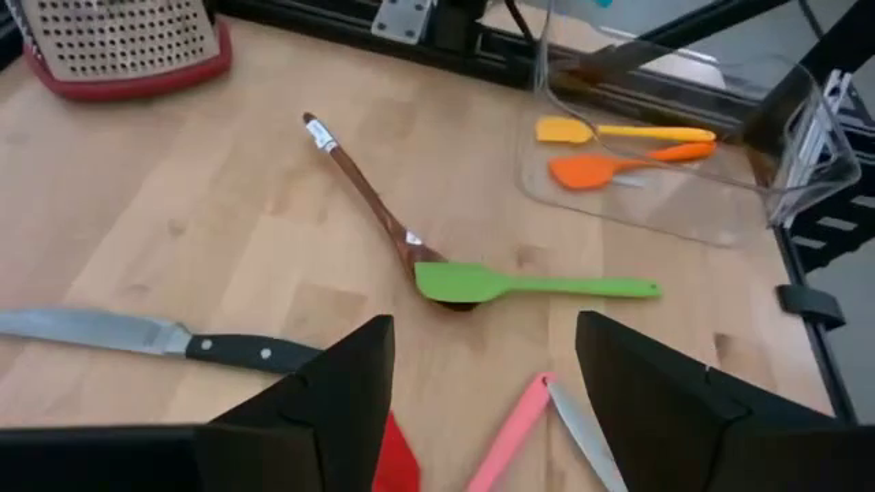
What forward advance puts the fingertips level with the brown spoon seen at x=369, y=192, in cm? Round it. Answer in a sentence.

The approach depth from the fingertips to the brown spoon seen at x=369, y=192 is about 25 cm.

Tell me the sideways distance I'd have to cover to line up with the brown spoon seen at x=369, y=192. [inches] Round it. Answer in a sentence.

In the left-right direction, the brown spoon seen at x=369, y=192 is displaced from the claw by 3 in left.

